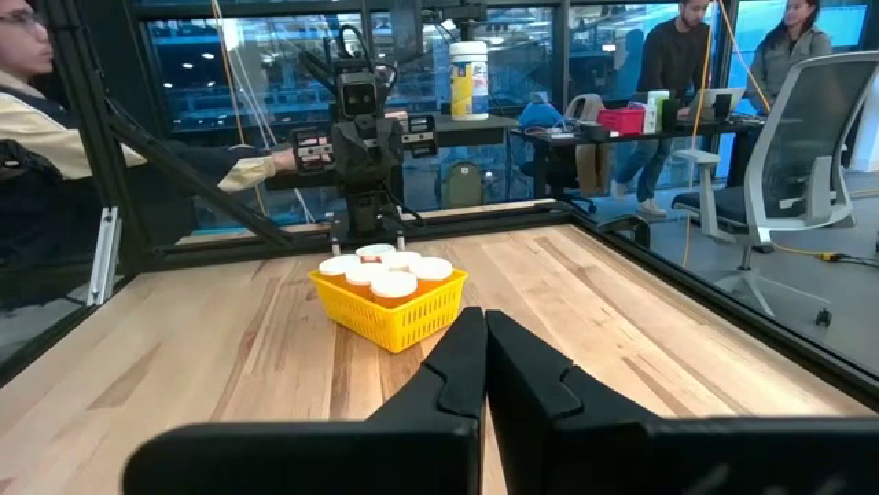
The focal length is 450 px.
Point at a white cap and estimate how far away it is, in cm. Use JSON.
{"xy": [394, 283], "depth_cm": 43.1}
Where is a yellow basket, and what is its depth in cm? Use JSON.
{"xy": [394, 327], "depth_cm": 41.5}
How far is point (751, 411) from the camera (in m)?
0.33
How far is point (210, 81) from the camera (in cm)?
323.2
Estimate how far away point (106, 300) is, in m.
0.60
